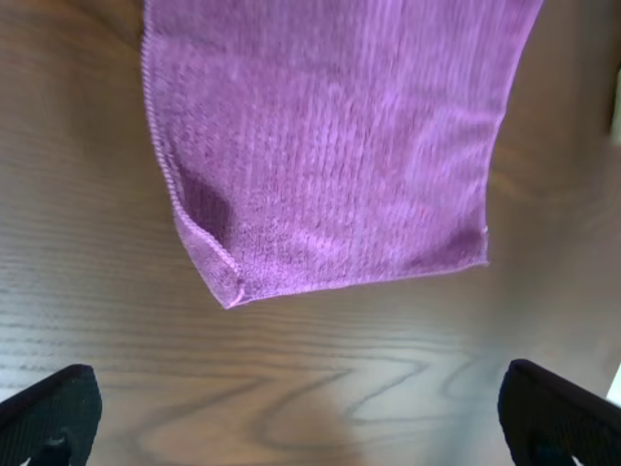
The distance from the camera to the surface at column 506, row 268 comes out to 18.3 inches.
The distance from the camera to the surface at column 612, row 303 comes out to 27.8 inches.
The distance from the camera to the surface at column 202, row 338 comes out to 10.5 inches.
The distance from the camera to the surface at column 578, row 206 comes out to 20.7 inches.
